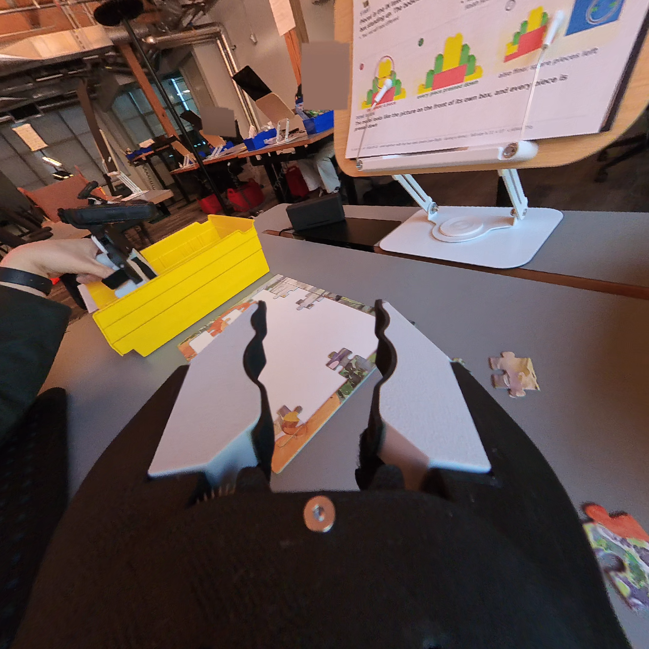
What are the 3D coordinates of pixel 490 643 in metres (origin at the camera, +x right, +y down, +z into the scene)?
(0.023, 0.043, 0.037)

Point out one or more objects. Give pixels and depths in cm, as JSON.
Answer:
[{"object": "grey table", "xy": [491, 316], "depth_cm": 29.4}, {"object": "puzzle board", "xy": [309, 347], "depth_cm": 34.2}, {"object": "small black box", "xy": [316, 210], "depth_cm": 61.8}, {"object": "white stand", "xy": [470, 232], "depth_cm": 40.8}, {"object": "instruction sheet", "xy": [474, 70], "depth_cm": 26.5}]

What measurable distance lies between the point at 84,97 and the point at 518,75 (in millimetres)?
2351

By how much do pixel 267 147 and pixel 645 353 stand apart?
2848 millimetres

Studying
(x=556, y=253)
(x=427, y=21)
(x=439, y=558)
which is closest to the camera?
(x=439, y=558)

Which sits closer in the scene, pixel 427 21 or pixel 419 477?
pixel 419 477

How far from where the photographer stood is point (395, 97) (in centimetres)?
33.1

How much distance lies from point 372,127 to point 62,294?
455.4 centimetres

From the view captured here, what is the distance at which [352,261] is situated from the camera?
474mm

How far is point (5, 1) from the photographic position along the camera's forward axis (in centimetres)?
398.2

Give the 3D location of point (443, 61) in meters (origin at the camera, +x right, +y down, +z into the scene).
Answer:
(0.124, -0.273, 0.283)

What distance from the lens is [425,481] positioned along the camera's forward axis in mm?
64

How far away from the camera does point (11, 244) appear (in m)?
1.400

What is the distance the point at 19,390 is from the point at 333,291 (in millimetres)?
435

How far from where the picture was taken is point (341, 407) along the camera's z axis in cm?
26.6

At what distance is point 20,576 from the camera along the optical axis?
21.5cm

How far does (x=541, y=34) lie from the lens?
0.740 feet
